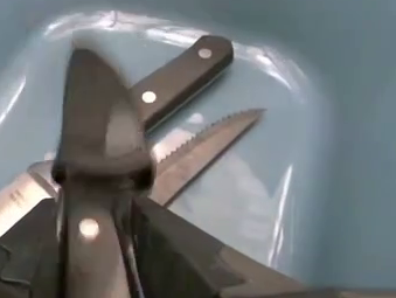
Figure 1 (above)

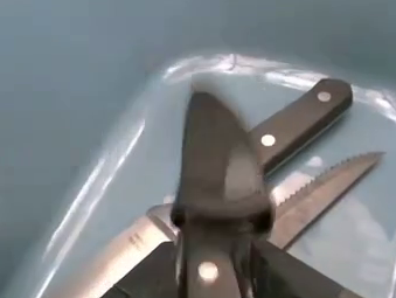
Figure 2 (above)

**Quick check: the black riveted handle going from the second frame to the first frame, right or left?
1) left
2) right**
1)

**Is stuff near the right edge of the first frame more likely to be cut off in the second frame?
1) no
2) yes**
2)

